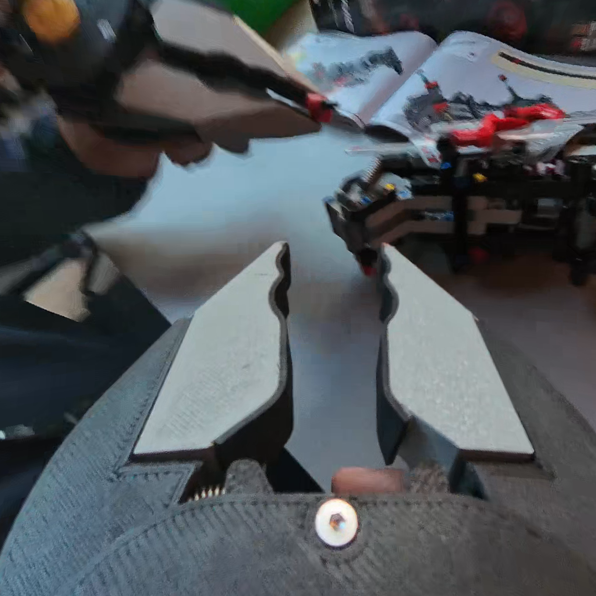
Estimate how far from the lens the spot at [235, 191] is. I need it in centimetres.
33.7 cm

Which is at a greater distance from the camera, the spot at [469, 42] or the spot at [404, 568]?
the spot at [469, 42]

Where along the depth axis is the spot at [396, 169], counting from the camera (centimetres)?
19.8 cm

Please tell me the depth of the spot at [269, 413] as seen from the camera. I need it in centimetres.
7.2 cm

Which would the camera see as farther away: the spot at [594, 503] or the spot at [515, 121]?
the spot at [515, 121]

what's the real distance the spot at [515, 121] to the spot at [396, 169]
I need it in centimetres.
6.4 cm

